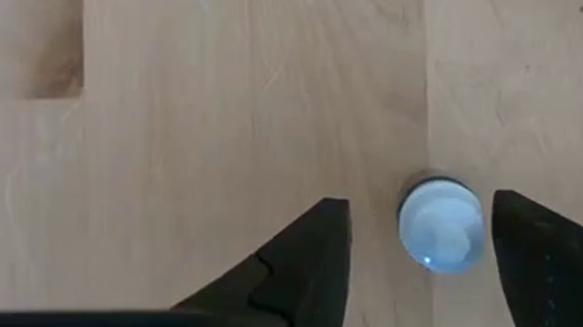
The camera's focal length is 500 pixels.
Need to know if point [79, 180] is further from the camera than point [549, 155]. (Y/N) Y.
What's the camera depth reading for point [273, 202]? Its depth is about 13.8cm.
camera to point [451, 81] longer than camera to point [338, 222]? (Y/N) Y.
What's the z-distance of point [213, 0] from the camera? Maybe 13.8cm.
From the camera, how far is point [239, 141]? The depth is 13.9cm.
